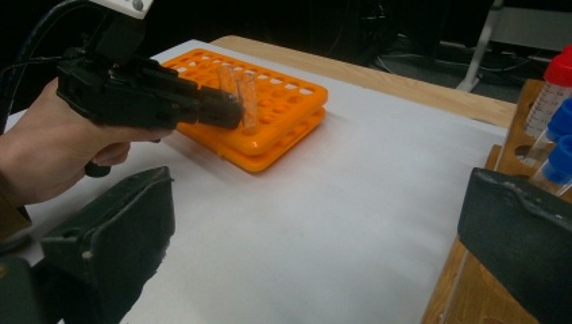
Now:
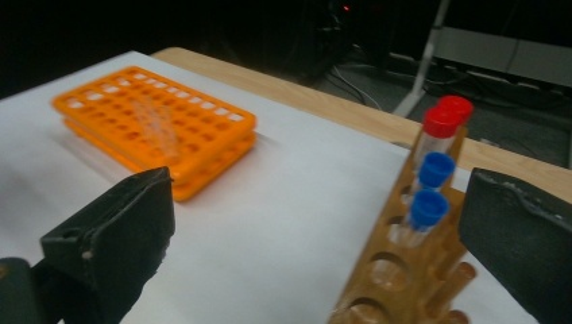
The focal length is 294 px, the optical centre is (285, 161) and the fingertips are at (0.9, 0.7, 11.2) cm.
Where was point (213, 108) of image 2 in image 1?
[281, 84]
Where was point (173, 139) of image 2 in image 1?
[249, 110]
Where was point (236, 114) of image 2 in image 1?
[305, 88]
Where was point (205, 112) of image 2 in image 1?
[275, 87]
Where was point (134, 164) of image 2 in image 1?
[207, 137]
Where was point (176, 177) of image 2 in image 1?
[252, 147]
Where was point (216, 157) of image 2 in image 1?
[289, 130]
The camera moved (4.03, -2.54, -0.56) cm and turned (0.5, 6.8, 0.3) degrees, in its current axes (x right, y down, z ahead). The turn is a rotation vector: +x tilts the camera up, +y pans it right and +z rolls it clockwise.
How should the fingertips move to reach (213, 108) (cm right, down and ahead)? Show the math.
Same point in image 1: (281, 84)
Lens distortion: small
With the camera's turn undone = (281, 84) rotated by (-0.5, -6.8, -0.3) degrees = (246, 86)
Parallax in x = 246 - 213 = 33 px
Pixels from centre = 246 - 285 = -39 px
Depth = (focal length * move right - pixels from centre * move ahead) / parallax = (294 * 4.03 - (-39) * (-0.56)) / 33 = (1184.82 - 21.84) / 33 = 1162.98 / 33 = 35.2 cm
Right of the camera = (x - centre x) * depth / focal length = (213 - 285) * 35.2 / 294 = -8.6 cm
Down from the camera = (y - centre y) * depth / focal length = (108 - 161) * 35.2 / 294 = -6.3 cm
Offset = (right, down, depth) - fingertips = (-8.6, -6.3, 35.2) - (0.9, 0.7, 11.2) = (-9.5, -7.0, 24.0) cm
Between the fingers? no
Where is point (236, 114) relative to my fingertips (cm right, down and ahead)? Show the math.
Same point in image 1: (305, 88)
Lens distortion: small
With the camera's turn undone = (305, 88) rotated by (-0.5, -6.8, -0.3) degrees = (270, 91)
Parallax in x = 270 - 236 = 34 px
Pixels from centre = 270 - 285 = -15 px
Depth = (focal length * move right - pixels from centre * move ahead) / parallax = (294 * 4.03 - (-15) * (-0.56)) / 34 = (1184.82 - 8.4) / 34 = 1176.42 / 34 = 34.6 cm
Right of the camera = (x - centre x) * depth / focal length = (236 - 285) * 34.6 / 294 = -5.8 cm
Down from the camera = (y - centre y) * depth / focal length = (114 - 161) * 34.6 / 294 = -5.5 cm
Offset = (right, down, depth) - fingertips = (-5.8, -5.5, 34.6) - (0.9, 0.7, 11.2) = (-6.7, -6.2, 23.4) cm
Between the fingers? no
